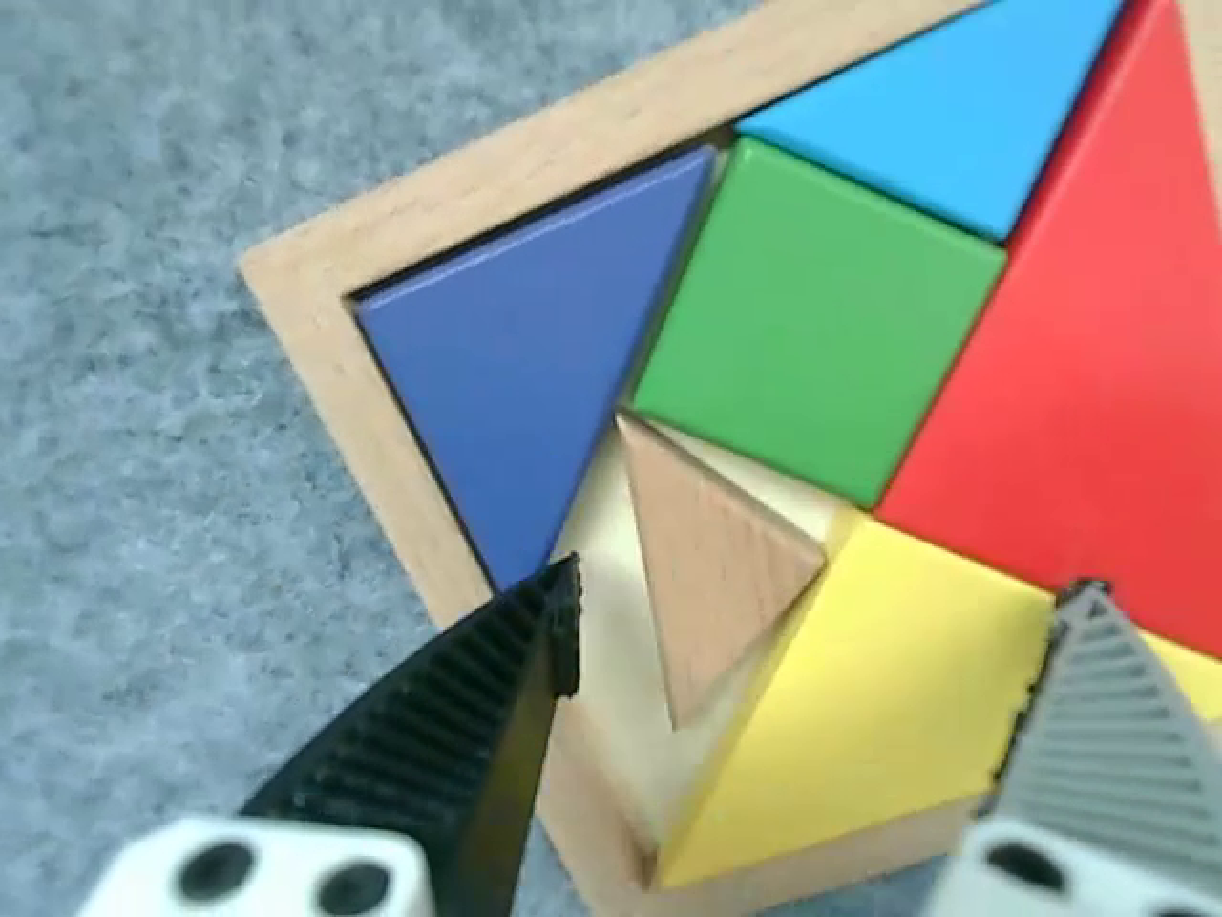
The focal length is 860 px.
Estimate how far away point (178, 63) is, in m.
0.108
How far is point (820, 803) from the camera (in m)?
0.129
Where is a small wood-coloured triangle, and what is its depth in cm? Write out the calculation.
Location: (707, 562)
Edges: (646, 571), (813, 540)
Span in pixels = sqrt((813 - 646)^2 + (571 - 540)^2) = 170 px
Physical span ≈ 2.4 cm
Distance = focal length * physical span / span in pixels = 860 * 2.4 / 170 = 12.1 cm
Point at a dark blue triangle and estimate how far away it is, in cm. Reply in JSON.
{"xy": [518, 365], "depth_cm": 11.0}
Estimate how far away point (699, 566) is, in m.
0.120
